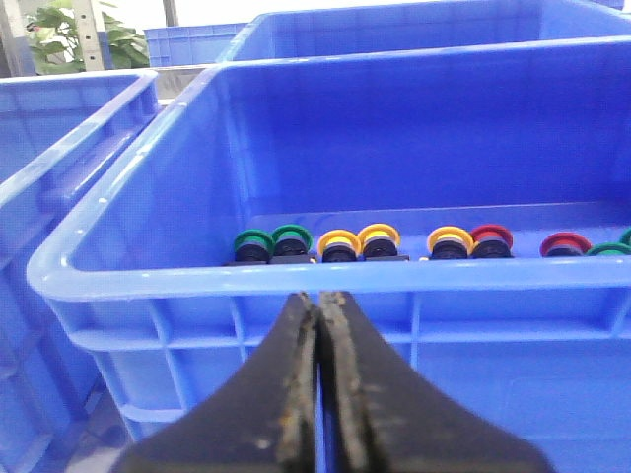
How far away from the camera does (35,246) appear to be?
0.265 m

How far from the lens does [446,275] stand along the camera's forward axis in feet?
0.559

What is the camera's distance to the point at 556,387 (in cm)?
20.3

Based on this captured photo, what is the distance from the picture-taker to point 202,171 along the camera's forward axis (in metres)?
0.373

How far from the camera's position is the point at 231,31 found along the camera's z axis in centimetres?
137.5

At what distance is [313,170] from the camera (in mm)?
488

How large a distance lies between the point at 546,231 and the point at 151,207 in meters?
0.362

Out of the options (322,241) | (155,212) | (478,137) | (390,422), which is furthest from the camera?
(478,137)

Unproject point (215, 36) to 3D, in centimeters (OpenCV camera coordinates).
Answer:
(-28.7, -50.6, 138.4)

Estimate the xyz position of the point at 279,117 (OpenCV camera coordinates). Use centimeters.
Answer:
(-3.5, -9.2, 45.9)

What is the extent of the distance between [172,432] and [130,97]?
1.205 ft

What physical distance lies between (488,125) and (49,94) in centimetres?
41.1

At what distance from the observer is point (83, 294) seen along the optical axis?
17.0 cm

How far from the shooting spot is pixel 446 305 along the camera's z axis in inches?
7.16

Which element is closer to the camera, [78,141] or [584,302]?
[584,302]

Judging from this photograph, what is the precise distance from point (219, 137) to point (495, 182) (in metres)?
0.276

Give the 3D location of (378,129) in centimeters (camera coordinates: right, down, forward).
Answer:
(5.9, -8.1, 46.3)

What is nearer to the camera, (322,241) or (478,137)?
(322,241)

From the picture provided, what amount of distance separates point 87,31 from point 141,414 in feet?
4.089

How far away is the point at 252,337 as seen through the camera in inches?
7.45

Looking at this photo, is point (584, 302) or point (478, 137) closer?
point (584, 302)

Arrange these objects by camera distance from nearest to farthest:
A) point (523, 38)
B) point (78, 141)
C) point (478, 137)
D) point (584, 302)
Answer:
1. point (584, 302)
2. point (78, 141)
3. point (478, 137)
4. point (523, 38)
